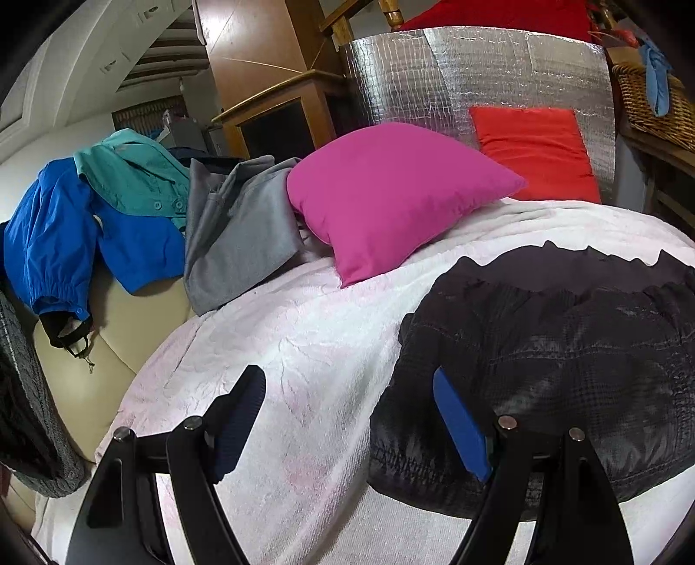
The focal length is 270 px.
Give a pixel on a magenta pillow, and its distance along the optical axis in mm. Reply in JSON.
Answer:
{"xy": [391, 195], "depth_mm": 406}

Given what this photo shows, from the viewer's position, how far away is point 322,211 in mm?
457

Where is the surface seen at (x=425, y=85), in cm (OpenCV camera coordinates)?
(27.9, -75.3, 68.9)

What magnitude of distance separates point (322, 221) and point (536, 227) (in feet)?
1.358

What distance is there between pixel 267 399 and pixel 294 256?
317mm

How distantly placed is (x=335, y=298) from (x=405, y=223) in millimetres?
160

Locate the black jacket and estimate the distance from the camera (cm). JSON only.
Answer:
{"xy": [560, 373], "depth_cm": 15.1}

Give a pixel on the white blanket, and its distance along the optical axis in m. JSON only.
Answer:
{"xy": [303, 347], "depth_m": 0.338}

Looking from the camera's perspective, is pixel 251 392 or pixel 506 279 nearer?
pixel 251 392

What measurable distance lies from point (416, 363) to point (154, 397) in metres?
0.414

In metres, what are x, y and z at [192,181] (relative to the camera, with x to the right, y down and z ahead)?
(-0.374, -0.283, 0.520)

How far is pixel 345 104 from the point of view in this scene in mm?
813

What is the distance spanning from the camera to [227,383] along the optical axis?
32.2 centimetres

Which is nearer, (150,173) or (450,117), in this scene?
(150,173)

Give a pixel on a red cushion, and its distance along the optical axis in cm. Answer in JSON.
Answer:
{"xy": [534, 152], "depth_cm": 56.9}

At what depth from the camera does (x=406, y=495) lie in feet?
0.417

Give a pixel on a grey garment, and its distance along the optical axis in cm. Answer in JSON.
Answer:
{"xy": [239, 234], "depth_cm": 52.9}

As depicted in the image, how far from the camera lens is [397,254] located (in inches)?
16.23

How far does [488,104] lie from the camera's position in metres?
0.652

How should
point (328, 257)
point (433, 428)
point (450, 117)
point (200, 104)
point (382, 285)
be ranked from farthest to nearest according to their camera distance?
point (200, 104) > point (450, 117) > point (328, 257) > point (382, 285) > point (433, 428)

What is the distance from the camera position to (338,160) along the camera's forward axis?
479 millimetres

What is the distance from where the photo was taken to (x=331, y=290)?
0.428 meters
